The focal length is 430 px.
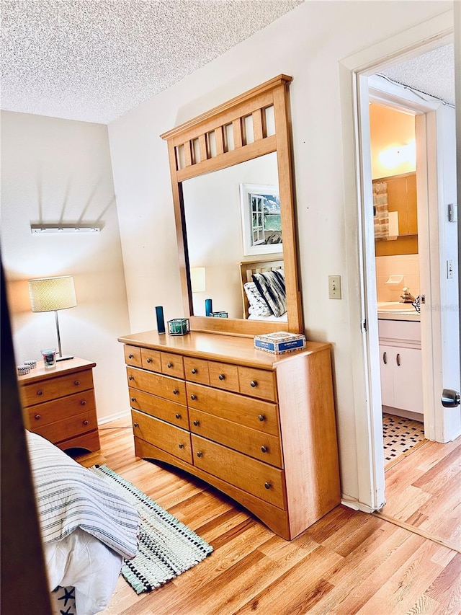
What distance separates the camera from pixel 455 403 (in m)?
1.14

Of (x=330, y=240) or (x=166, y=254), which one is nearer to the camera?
(x=330, y=240)

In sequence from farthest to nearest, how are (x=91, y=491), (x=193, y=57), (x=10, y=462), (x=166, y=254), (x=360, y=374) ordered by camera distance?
(x=166, y=254), (x=193, y=57), (x=360, y=374), (x=91, y=491), (x=10, y=462)

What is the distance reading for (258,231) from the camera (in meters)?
2.55

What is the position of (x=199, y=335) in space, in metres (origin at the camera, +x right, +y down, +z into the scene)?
(-0.21, 0.19, 2.92)

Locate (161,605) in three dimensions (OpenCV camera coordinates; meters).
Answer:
(-0.28, 1.22, 1.75)

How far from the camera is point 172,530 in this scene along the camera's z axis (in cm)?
221

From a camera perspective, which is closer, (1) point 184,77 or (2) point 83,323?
(1) point 184,77

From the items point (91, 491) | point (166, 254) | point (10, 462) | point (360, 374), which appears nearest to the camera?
point (10, 462)

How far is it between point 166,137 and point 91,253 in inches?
50.8

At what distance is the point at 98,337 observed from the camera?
3832mm

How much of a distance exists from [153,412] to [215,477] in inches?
26.3

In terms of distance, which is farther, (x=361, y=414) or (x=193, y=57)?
(x=193, y=57)

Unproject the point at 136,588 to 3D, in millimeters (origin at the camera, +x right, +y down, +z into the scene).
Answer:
(-404, 1209, 1847)

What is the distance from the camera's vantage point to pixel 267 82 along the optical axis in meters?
2.26

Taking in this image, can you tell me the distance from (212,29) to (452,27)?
1.24 meters

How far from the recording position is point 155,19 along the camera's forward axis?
7.18 ft

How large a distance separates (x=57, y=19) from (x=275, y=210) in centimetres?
144

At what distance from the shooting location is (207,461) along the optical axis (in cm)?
250

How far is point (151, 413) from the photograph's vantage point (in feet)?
9.59

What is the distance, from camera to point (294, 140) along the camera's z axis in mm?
2293

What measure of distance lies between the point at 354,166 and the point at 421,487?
180cm

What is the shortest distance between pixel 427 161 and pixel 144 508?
2.78 m
